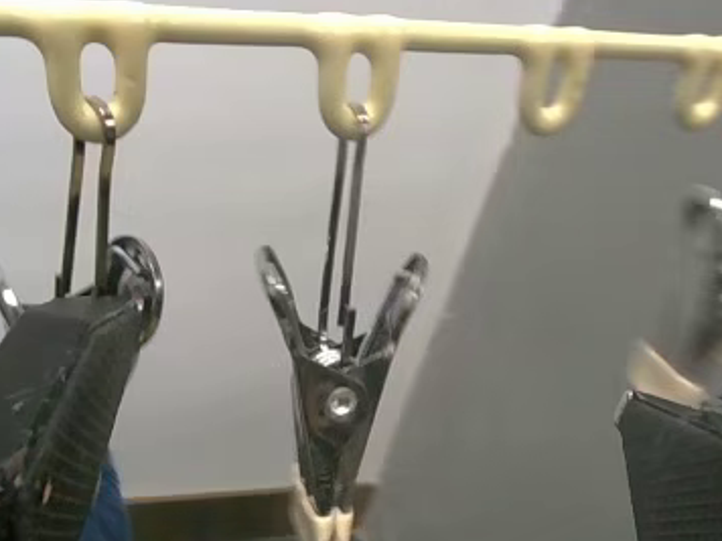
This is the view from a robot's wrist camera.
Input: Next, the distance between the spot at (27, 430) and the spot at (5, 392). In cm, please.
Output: 0.7 centimetres
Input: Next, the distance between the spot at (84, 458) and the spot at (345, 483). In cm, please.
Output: 12.5 centimetres
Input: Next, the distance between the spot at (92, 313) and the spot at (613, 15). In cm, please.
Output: 77.5 centimetres
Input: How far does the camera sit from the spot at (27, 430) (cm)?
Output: 6.6 centimetres
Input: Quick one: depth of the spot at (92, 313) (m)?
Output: 0.091 metres
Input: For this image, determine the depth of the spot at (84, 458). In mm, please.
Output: 77 millimetres
